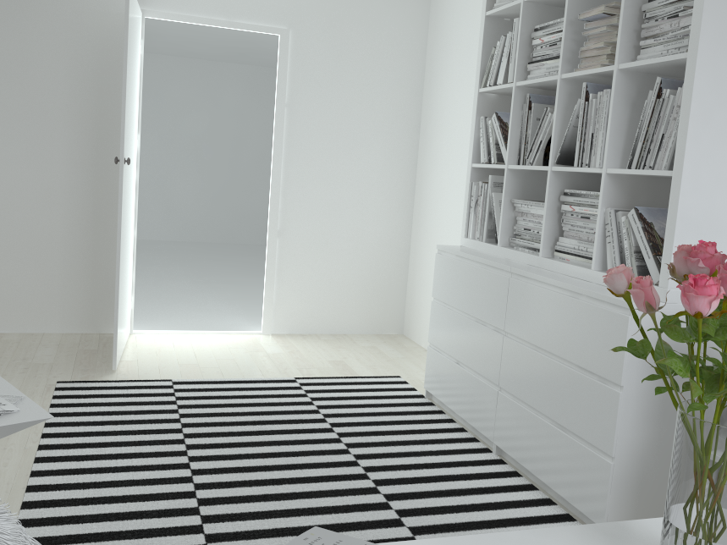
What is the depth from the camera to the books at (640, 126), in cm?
269.7
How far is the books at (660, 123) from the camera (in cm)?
267.3
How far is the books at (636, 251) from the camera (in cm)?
267.0
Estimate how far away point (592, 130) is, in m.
2.980
